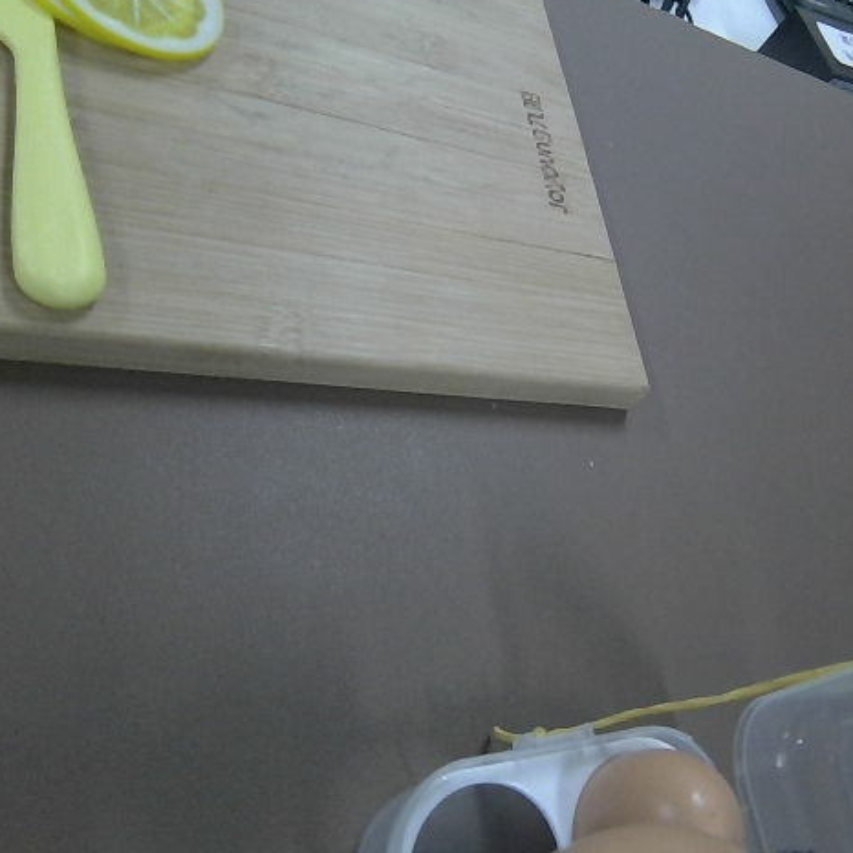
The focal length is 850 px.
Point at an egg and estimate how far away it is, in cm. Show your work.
Location: (658, 786)
Endpoints: (582, 791), (736, 798)
Apparent size = sqrt((736 - 582)^2 + (798 - 791)^2) = 154 px
Actual size: about 4.0 cm
Distance = focal length * actual size / apparent size = 850 * 4.0 / 154 = 22.1 cm
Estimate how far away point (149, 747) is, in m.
0.21
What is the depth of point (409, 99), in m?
0.34
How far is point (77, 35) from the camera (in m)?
0.28
